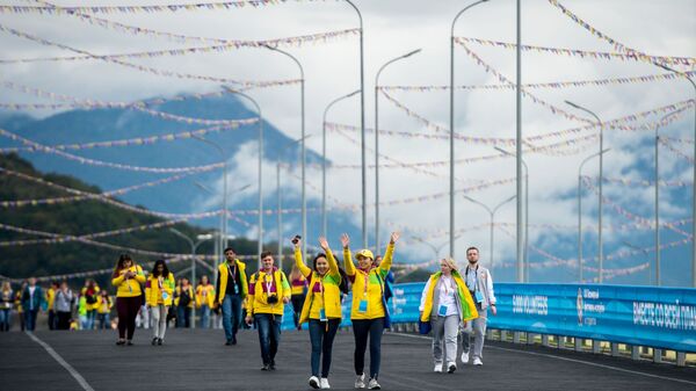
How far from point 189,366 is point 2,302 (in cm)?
2389

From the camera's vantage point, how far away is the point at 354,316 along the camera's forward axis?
1991 centimetres

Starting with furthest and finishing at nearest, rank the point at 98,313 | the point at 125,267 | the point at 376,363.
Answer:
the point at 98,313
the point at 125,267
the point at 376,363

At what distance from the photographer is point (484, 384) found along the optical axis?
20.7m

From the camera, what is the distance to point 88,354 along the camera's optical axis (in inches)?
1099

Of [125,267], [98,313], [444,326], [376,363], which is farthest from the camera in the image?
[98,313]

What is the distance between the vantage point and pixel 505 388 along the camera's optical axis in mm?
20078

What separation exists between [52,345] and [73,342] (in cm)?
92

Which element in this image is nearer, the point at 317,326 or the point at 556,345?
the point at 317,326

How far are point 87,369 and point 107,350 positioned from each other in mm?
5670

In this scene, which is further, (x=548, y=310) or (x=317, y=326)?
(x=548, y=310)

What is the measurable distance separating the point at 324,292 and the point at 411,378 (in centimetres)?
242

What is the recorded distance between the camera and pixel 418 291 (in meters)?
40.4

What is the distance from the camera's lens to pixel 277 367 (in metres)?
24.3

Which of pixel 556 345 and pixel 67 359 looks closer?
pixel 67 359

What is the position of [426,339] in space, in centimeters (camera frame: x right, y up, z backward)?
(158, -291, -3478)

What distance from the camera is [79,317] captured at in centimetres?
5753

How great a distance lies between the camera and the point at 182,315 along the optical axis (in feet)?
159

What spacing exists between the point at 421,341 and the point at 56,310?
18698mm

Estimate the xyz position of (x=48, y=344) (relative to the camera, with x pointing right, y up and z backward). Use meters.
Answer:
(-5.68, -2.81, -32.56)

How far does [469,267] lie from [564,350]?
16.4ft

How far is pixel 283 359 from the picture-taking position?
26.6 m

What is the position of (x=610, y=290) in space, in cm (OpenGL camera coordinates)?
(426, -154, -2789)
